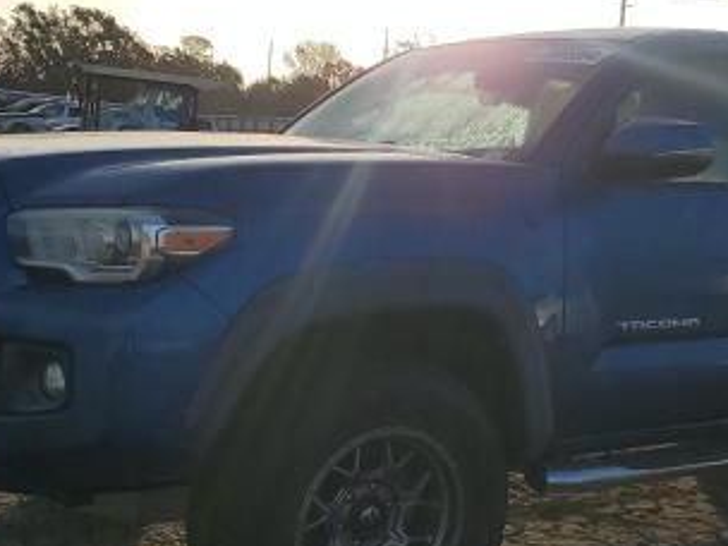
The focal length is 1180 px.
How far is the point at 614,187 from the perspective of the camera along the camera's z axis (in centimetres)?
377

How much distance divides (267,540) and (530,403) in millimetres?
912

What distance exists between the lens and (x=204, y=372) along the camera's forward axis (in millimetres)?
3033

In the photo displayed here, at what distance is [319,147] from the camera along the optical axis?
3.80 metres

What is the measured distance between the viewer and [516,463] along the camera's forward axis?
3.79 metres

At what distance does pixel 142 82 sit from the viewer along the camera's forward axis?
24.7 meters

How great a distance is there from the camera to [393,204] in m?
3.36

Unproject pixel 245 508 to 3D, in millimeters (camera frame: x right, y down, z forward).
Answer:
(-308, 621, 3136)

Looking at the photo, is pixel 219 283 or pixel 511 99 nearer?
pixel 219 283

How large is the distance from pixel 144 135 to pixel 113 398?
128cm

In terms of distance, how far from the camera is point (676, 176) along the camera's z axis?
370 cm

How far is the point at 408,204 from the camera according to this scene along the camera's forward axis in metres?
3.38

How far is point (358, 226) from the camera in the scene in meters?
3.28

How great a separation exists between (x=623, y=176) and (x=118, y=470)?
178 centimetres

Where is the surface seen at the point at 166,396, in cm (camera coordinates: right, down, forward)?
(-49, 31, 300)

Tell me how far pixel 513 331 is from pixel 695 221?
2.90ft

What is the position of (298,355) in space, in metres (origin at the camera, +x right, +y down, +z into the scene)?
(-0.18, 0.23, 3.28)

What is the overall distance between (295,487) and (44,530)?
5.85 ft

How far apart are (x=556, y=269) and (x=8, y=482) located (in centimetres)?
166

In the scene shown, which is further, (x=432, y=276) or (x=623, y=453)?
(x=623, y=453)
